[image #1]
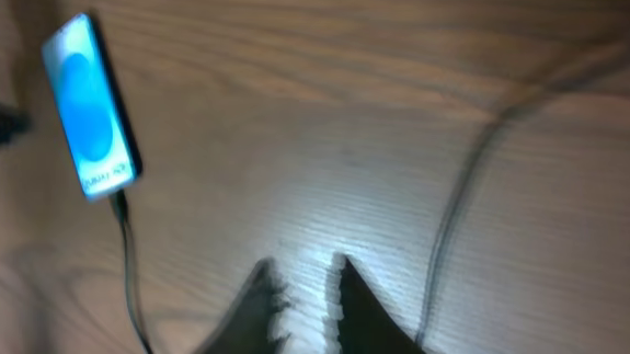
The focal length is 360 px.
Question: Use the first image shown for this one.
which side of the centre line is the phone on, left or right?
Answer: Left.

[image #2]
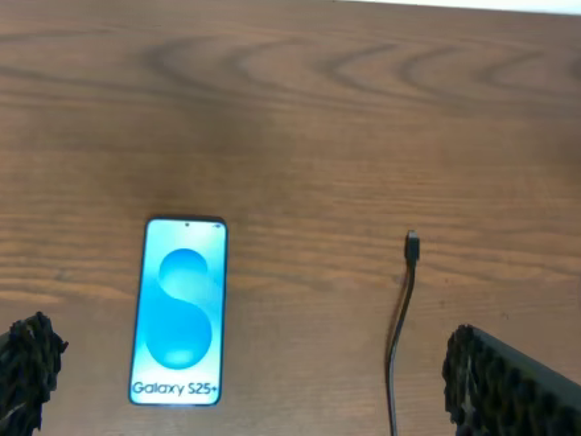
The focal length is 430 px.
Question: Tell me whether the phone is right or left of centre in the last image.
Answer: Left.

